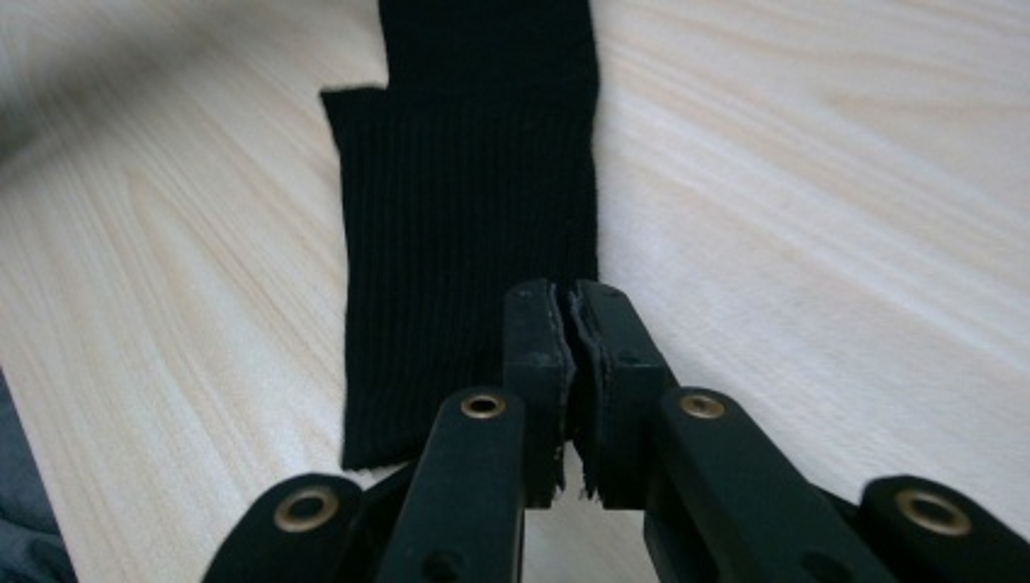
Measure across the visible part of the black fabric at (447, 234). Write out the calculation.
Real size ≈ 7.7 cm
Endpoints: (346, 234), (593, 234)
Size in pixels = 593 - 346 = 247 px
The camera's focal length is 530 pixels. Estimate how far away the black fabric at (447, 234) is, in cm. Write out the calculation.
Depth = focal length × real size / size in pixels = 530 × 7.7 / 247 = 16.5 cm
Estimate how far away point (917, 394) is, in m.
0.118
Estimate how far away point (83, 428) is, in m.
0.156
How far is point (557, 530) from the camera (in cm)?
11.9
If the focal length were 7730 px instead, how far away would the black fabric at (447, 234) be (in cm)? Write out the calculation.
Depth = focal length × real size / size in pixels = 7730 × 7.7 / 247 = 241.0 cm
